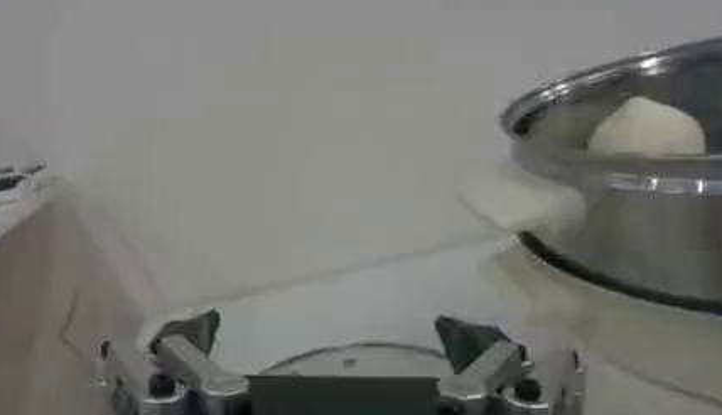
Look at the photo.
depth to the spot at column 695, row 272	26.0 cm
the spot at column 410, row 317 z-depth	59.9 cm
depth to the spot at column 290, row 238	72.1 cm
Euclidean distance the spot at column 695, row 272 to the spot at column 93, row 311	71.8 cm
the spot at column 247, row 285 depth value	74.1 cm
